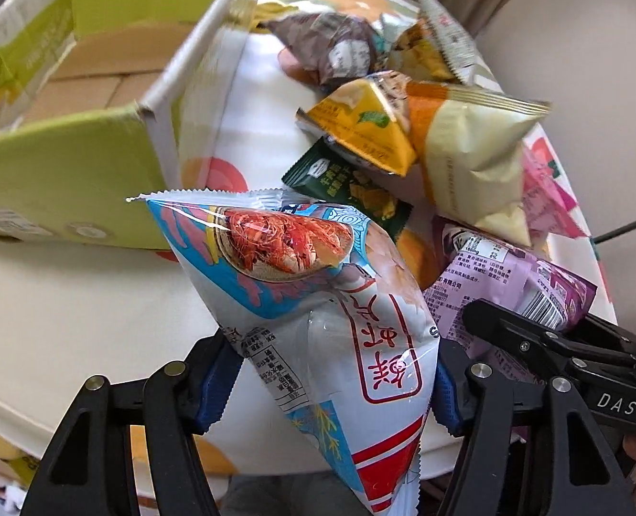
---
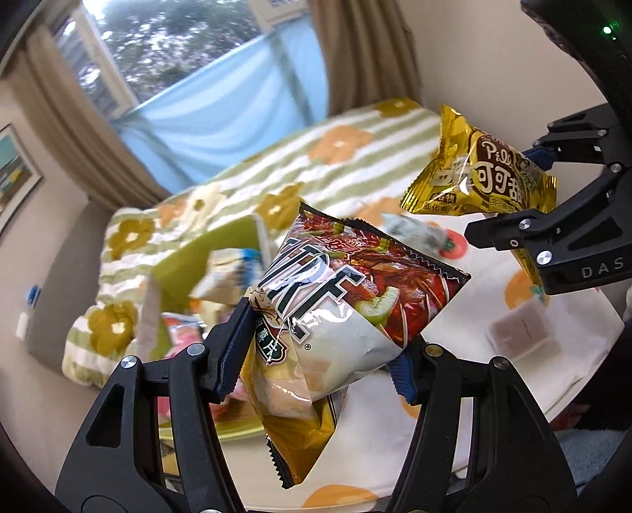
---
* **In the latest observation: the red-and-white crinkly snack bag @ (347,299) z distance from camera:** 8.2 centimetres.
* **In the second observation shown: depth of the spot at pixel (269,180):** 98.3 centimetres.
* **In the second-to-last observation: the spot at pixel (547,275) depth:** 12.2 centimetres.
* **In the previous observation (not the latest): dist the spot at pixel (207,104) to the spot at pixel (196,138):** 2.6 centimetres.
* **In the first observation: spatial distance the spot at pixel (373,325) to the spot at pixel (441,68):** 19.5 centimetres.
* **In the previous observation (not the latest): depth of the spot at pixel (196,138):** 13.0 centimetres.
